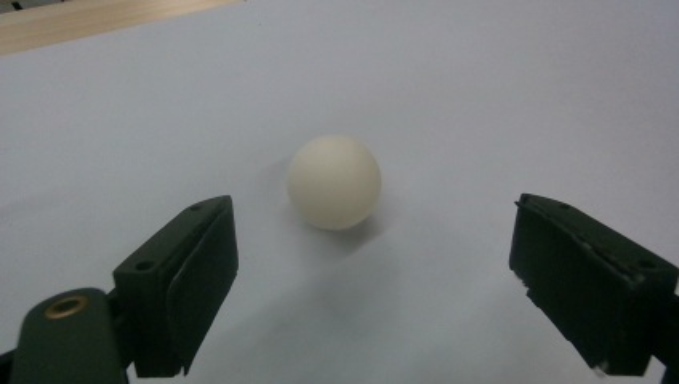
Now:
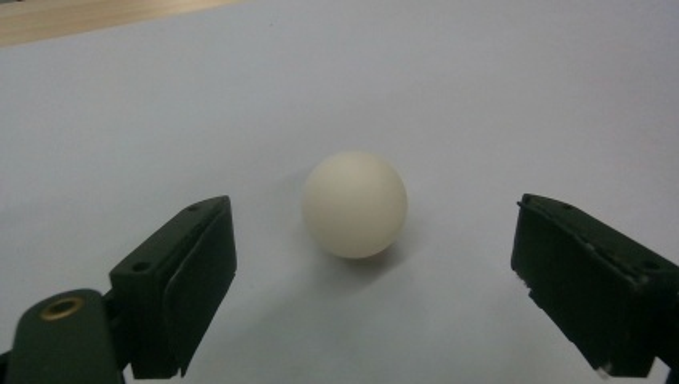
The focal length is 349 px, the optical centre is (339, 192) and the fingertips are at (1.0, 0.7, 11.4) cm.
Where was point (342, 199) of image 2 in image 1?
[321, 176]
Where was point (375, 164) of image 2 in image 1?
[351, 144]
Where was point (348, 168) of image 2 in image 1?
[327, 149]
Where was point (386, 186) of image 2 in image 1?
[361, 163]
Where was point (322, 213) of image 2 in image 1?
[304, 190]
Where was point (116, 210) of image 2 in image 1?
[120, 198]
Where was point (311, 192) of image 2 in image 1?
[294, 173]
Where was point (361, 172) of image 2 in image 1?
[338, 151]
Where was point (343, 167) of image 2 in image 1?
[323, 148]
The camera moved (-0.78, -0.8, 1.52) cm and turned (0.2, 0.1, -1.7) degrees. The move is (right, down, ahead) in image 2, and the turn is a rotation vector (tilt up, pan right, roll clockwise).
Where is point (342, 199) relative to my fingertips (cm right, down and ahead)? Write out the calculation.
Match in image 1: (321, 176)
Lens distortion: small
Without the rotation = (321, 176) rotated by (-0.2, -0.1, 1.7) degrees = (321, 177)
Parallax in y = 177 - 199 = -22 px
Pixels from centre = 177 - 192 = -15 px
Depth = (focal length * move down - pixels from centre * move ahead) / parallax = (349 * (-0.8) - (-15) * 1.52) / (-22) = (-279.2 - (-22.8)) / (-22) = -256.4 / (-22) = 11.7 cm
Right of the camera = (x - centre x) * depth / focal length = (342 - 339) * 11.7 / 349 = 0.1 cm
Down from the camera = (y - centre y) * depth / focal length = (199 - 192) * 11.7 / 349 = 0.2 cm
Offset = (right, down, depth) - fingertips = (0.1, 0.2, 11.7) - (1.0, 0.7, 11.4) = (-0.9, -0.5, 0.3) cm
Between the fingers? yes
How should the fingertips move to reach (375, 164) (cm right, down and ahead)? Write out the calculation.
Match in image 1: (351, 144)
Lens distortion: small
Without the rotation = (351, 144) rotated by (-0.2, -0.1, 1.7) degrees = (352, 146)
Parallax in x = 352 - 375 = -23 px
Pixels from centre = 352 - 339 = 13 px
Depth = (focal length * move right - pixels from centre * move ahead) / parallax = (349 * (-0.78) - 13 * 1.52) / (-23) = (-272.22 - 19.76) / (-23) = -291.98 / (-23) = 12.7 cm
Right of the camera = (x - centre x) * depth / focal length = (375 - 339) * 12.7 / 349 = 1.3 cm
Down from the camera = (y - centre y) * depth / focal length = (164 - 192) * 12.7 / 349 = -1.0 cm
Offset = (right, down, depth) - fingertips = (1.3, -1.0, 12.7) - (1.0, 0.7, 11.4) = (0.3, -1.7, 1.3) cm
Between the fingers? no
